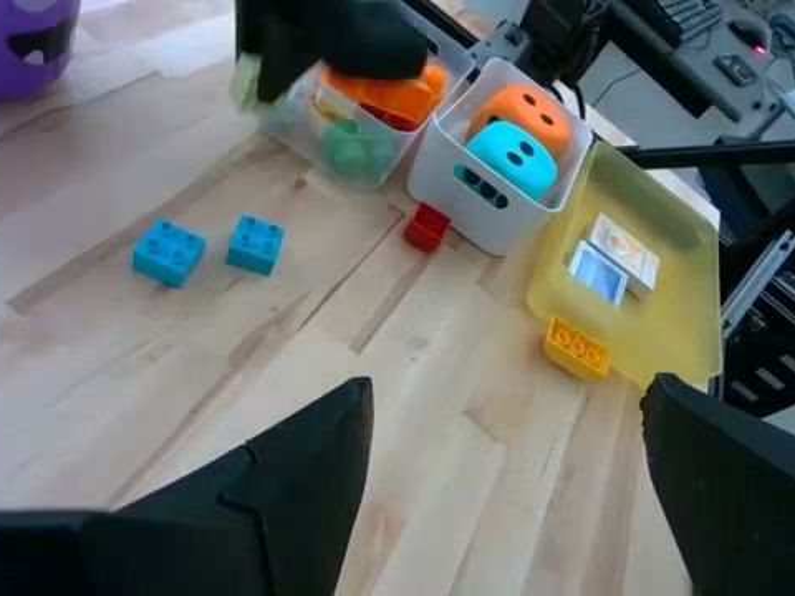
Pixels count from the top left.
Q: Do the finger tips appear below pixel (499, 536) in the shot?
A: no
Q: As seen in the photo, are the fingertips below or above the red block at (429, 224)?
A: below
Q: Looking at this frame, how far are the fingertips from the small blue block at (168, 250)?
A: 305 millimeters
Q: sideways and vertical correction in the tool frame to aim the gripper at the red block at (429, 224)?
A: 37 millimeters left; 40 millimeters down
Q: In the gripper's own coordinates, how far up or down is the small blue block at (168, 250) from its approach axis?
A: 29 millimeters down
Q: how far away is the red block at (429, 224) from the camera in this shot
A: 469 millimeters
